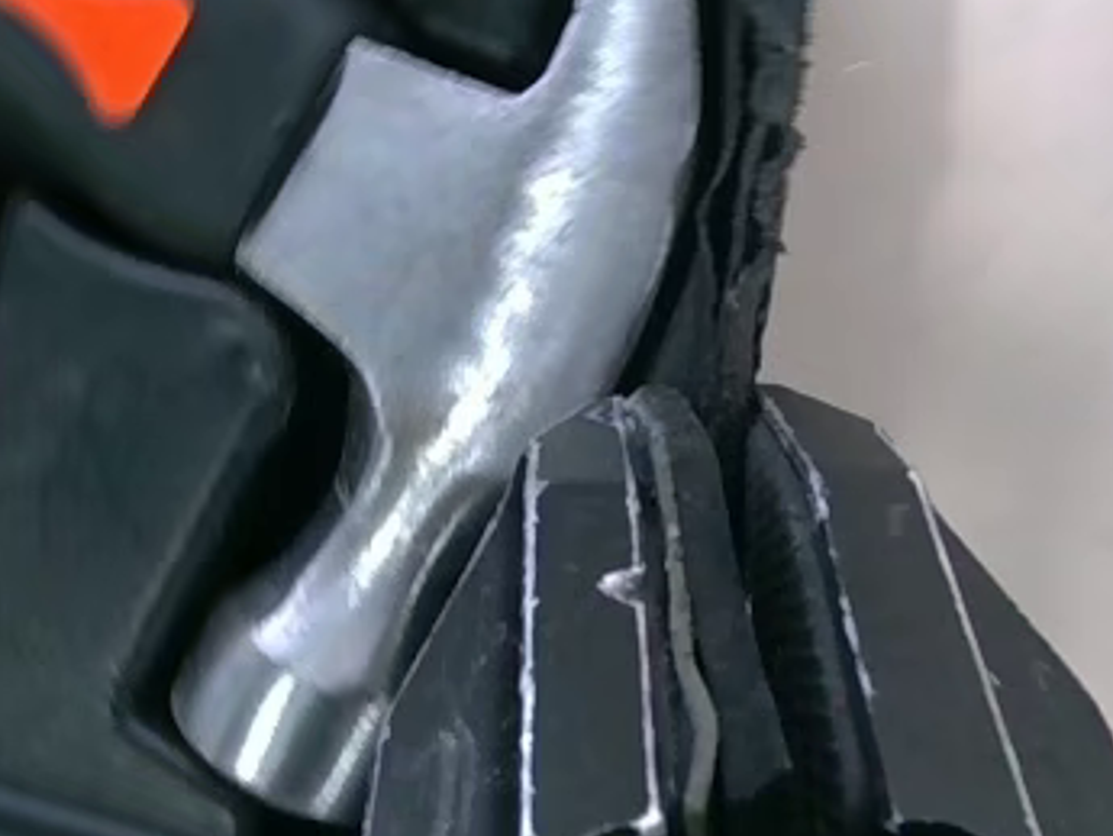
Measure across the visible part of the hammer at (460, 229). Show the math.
Actual span: about 3.3 cm
Opposite edges: (303, 151), (642, 319)
Apparent span = sqrt((642 - 303)^2 + (319 - 151)^2) = 378 px
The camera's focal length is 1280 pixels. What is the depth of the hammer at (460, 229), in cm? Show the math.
Distance = focal length * actual span / apparent span = 1280 * 3.3 / 378 = 11.2 cm
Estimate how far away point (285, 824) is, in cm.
10.6
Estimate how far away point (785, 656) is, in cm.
7.0
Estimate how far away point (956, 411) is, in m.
0.12
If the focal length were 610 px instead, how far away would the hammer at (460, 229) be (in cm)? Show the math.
Distance = focal length * actual span / apparent span = 610 * 3.3 / 378 = 5.3 cm
